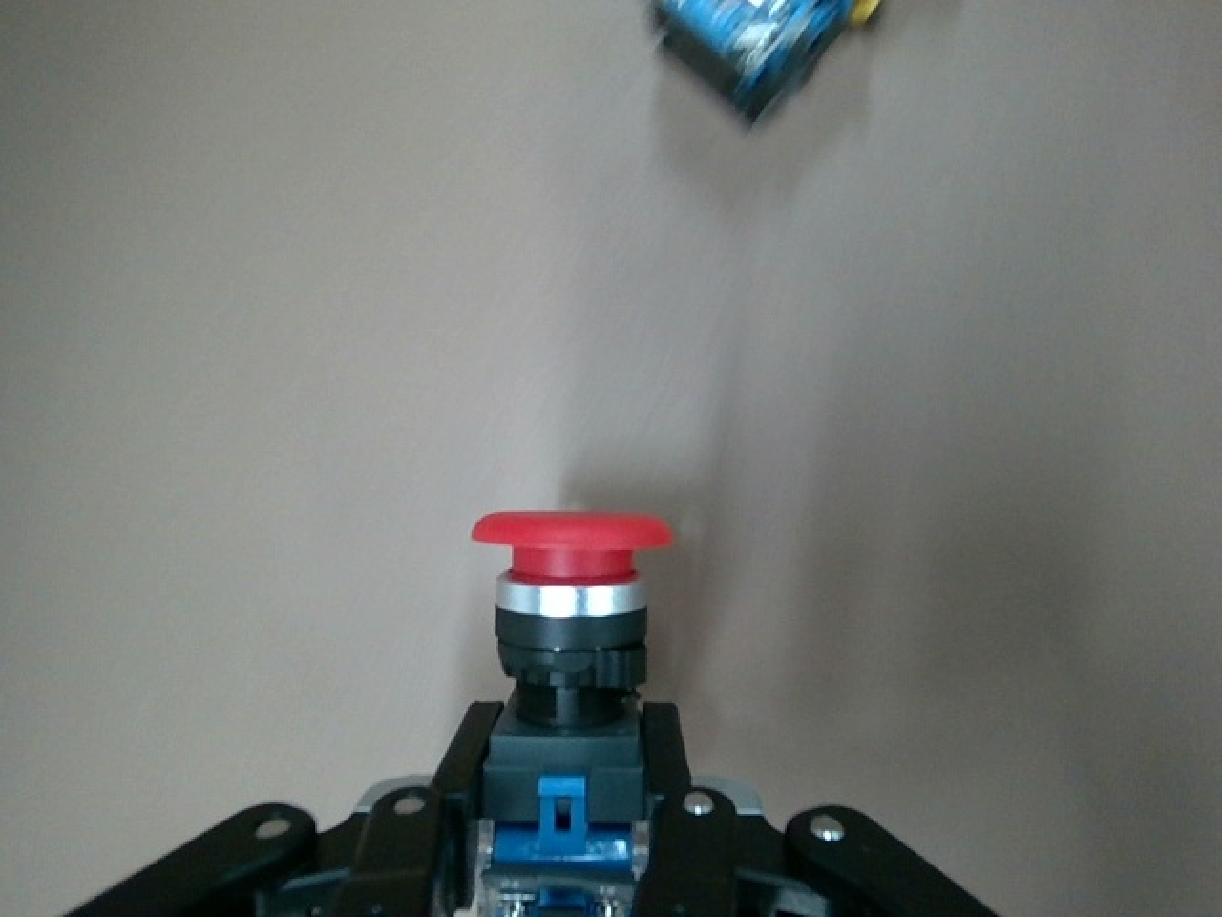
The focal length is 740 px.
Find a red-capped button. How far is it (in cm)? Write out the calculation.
Pixel: (569, 549)
Opposite edges: (571, 512), (571, 583)
Span in the image = 583 - 512 = 71 px
Real span: about 1.3 cm
Depth = focal length * real span / span in the image = 740 * 1.3 / 71 = 13.5 cm
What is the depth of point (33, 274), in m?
0.213
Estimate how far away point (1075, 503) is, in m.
0.175
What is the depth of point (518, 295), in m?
0.194
